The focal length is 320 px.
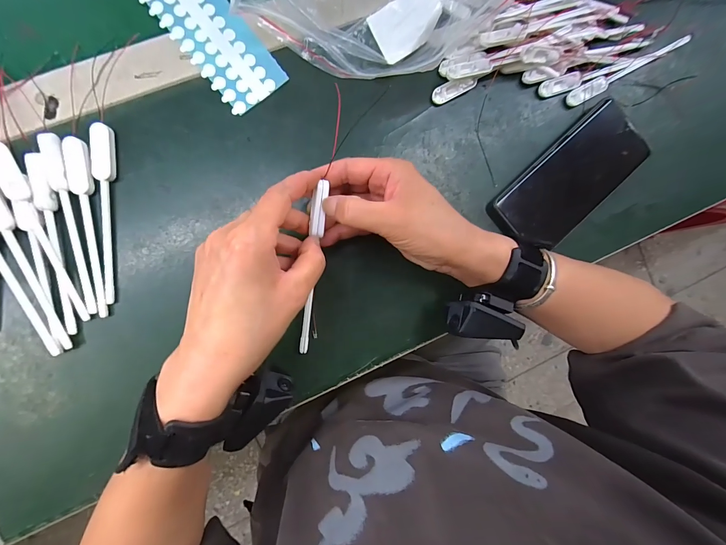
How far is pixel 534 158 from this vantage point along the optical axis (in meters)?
0.312

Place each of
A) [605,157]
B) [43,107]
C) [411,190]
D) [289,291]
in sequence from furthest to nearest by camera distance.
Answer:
[605,157], [43,107], [411,190], [289,291]

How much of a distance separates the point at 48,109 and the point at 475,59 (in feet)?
1.205

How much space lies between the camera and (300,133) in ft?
0.948

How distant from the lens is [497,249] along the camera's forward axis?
241mm

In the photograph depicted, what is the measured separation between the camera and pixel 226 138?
281 millimetres

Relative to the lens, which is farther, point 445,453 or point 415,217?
point 445,453

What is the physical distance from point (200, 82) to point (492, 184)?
282 mm

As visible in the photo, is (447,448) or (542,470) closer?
(542,470)

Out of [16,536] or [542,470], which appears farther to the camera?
[16,536]

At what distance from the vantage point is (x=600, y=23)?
12.41 inches

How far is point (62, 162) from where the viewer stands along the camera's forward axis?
254 millimetres

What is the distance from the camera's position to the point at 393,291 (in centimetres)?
30.4

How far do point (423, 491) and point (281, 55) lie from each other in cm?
37.2

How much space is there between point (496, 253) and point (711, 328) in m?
0.204

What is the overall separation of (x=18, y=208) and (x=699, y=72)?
2.132ft

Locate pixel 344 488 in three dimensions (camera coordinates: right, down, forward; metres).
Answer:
(-0.014, 0.163, 0.241)

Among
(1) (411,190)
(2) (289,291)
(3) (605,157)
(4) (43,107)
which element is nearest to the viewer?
(2) (289,291)

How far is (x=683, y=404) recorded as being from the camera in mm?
224

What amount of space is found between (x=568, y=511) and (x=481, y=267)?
16.3cm

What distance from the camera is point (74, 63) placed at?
0.260 m

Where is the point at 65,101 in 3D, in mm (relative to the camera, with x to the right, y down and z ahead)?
(-246, -141, 262)

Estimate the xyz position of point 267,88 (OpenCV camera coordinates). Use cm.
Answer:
(-8.5, -16.5, 28.4)
